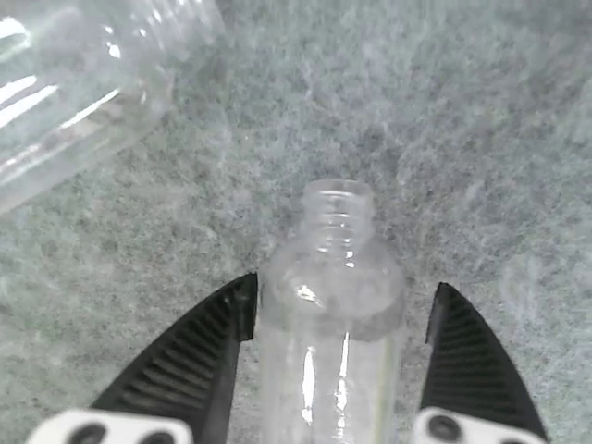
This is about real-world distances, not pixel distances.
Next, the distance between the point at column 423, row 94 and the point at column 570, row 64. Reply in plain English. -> Somewhere around 44 mm.
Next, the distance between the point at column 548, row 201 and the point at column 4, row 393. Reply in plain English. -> Somewhere around 204 mm.
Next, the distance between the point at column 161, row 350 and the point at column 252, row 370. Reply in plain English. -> Somewhere around 61 mm.
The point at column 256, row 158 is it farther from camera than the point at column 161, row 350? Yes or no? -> yes
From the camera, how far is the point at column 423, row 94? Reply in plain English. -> 124 mm or so.
